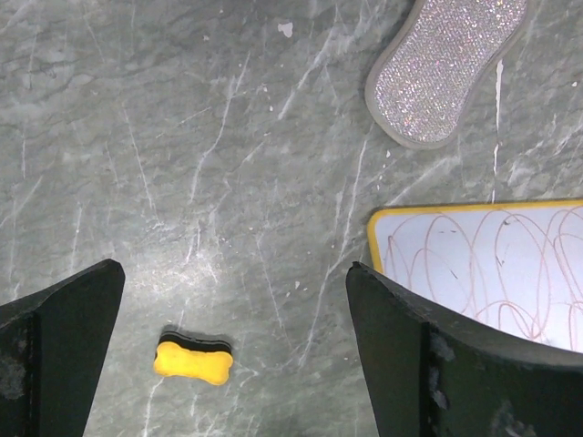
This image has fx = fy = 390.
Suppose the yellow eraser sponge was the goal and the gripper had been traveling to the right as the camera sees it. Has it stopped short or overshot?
overshot
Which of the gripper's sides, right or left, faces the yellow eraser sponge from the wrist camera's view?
left
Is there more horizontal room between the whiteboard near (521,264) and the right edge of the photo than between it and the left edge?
no
